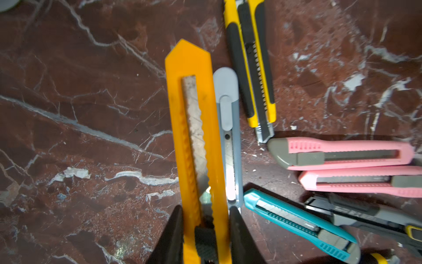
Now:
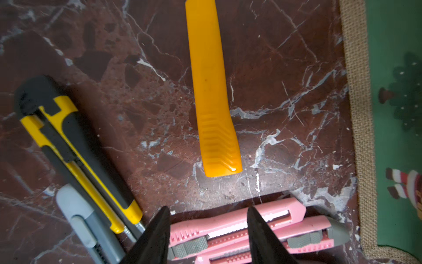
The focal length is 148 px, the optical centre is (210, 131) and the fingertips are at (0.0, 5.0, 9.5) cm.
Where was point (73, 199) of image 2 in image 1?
[230, 80]
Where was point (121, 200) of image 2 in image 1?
[271, 94]
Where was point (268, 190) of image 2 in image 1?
[381, 131]
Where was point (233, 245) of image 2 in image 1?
[343, 170]
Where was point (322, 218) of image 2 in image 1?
out of view
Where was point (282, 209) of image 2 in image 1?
[396, 148]
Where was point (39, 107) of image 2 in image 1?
out of view
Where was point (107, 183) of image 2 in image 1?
[266, 74]
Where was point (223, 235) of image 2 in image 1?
[338, 158]
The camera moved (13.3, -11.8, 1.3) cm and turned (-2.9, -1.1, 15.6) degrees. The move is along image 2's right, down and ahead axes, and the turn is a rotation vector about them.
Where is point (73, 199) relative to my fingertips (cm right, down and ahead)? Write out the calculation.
Match in image 1: (230, 80)
Lens distortion: small
With the camera's turn undone = (230, 80) rotated by (2.9, 1.1, -15.6) degrees = (217, 67)
Shift in x = 217 - 73 = 144 px
Pixels from centre = 217 - 210 = 7 px
Depth = (focal length * move right - pixels from centre * move ahead) / shift = (148 * 13.3 - 7 * 1.3) / 144 = (1968.4 - 9.1) / 144 = 1959.3 / 144 = 13.6 cm
Right of the camera ~ -12.6 cm
Down from the camera ~ 5.9 cm
From the fingertips = (right, down, depth) - fingertips = (-12.6, 5.9, 13.6) - (0.0, 5.0, 9.5) = (-12.6, 0.9, 4.1) cm
Between the fingers? no
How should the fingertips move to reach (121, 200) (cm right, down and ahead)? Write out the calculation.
Match in image 1: (271, 94)
Lens distortion: small
With the camera's turn undone = (271, 94) rotated by (2.9, 1.1, -15.6) degrees = (262, 70)
Shift in x = 262 - 121 = 141 px
Pixels from centre = 262 - 210 = 52 px
Depth = (focal length * move right - pixels from centre * move ahead) / shift = (148 * 13.3 - 52 * 1.3) / 141 = (1968.4 - 67.6) / 141 = 1900.8 / 141 = 13.5 cm
Right of the camera ~ -8.1 cm
Down from the camera ~ 5.9 cm
From the fingertips = (right, down, depth) - fingertips = (-8.1, 5.9, 13.5) - (0.0, 5.0, 9.5) = (-8.1, 0.9, 4.0) cm
Between the fingers? no
